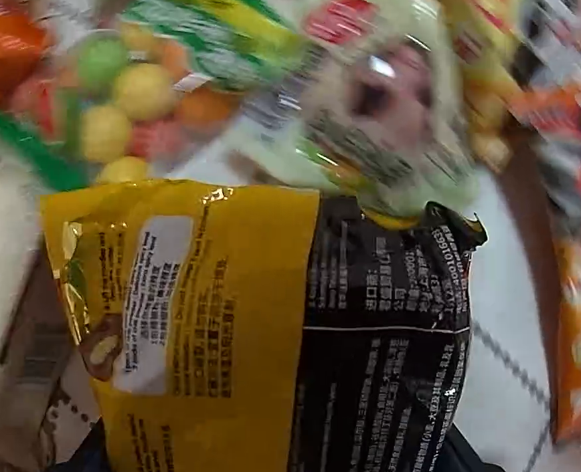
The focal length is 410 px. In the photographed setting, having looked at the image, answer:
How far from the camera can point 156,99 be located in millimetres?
99

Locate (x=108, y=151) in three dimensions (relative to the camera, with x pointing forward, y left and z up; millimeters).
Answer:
(100, 47, 24)

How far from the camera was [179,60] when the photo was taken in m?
0.099

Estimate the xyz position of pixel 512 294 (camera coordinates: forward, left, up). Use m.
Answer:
(0.104, -0.063, -0.014)

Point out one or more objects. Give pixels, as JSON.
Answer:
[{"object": "yellow packet", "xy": [191, 361]}, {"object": "black packet", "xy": [378, 388]}]

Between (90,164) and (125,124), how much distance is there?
1.4cm

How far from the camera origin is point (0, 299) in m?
0.097

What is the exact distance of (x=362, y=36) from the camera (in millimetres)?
91

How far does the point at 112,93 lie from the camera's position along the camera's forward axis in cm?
10.0

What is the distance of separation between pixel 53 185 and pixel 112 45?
0.141ft

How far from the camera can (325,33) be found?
0.092 meters

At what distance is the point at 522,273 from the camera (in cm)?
10.5

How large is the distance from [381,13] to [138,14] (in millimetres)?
66

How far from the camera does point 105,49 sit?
0.331ft

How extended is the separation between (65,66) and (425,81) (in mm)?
97
